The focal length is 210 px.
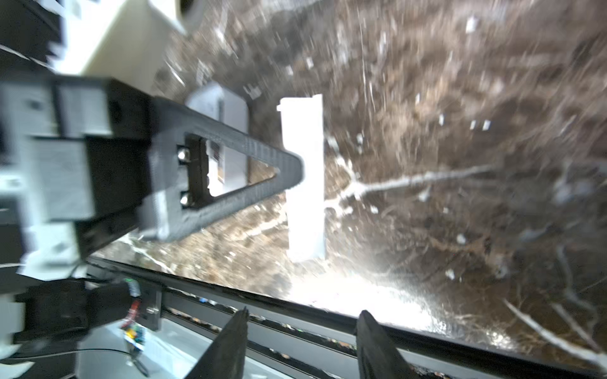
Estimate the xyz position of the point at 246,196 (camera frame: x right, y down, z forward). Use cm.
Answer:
(-3.1, 0.1, 11.9)

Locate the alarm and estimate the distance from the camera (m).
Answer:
(229, 108), 0.265 m

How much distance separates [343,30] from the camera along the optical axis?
230mm

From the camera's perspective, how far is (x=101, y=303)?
1.135ft

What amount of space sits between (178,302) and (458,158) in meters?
0.411

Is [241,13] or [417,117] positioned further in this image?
[241,13]

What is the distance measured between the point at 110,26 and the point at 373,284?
233mm

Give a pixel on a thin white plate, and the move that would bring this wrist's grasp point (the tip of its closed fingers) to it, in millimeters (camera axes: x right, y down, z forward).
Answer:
(308, 177), offset (5, -61, 41)

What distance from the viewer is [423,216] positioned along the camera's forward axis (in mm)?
177

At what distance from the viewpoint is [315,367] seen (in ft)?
0.701

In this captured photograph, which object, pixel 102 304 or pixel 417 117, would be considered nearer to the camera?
pixel 417 117

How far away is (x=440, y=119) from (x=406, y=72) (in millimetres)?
52

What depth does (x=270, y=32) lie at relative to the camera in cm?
28.7

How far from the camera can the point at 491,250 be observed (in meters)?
0.153

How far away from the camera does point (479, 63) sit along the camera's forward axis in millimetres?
166

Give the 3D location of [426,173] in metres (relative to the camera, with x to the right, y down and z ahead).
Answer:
(0.105, -0.017, 0.179)

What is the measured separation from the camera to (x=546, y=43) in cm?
14.7

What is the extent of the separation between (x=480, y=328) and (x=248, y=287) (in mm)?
228

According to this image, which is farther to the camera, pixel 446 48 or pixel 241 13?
pixel 241 13
